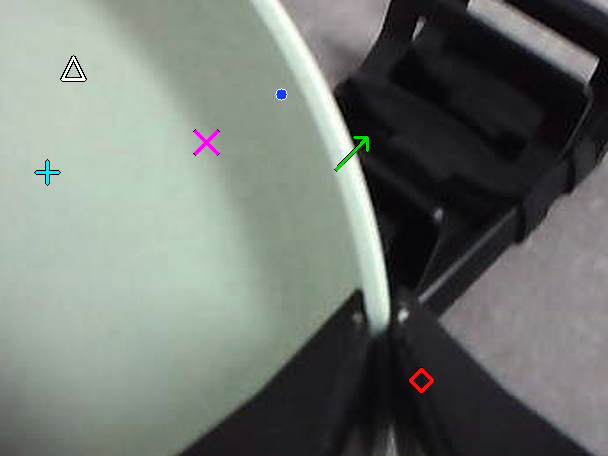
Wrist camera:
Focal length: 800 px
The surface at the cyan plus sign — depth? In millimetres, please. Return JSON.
{"answer_mm": 166}
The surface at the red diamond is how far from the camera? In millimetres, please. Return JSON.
{"answer_mm": 99}
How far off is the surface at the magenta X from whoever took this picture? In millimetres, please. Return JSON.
{"answer_mm": 152}
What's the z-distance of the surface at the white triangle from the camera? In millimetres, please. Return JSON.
{"answer_mm": 159}
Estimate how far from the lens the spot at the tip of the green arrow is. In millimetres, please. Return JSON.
{"answer_mm": 389}
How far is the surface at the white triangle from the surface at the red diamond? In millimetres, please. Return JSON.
{"answer_mm": 98}
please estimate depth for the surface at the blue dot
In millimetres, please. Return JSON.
{"answer_mm": 133}
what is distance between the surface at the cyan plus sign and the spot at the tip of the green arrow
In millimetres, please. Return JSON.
{"answer_mm": 240}
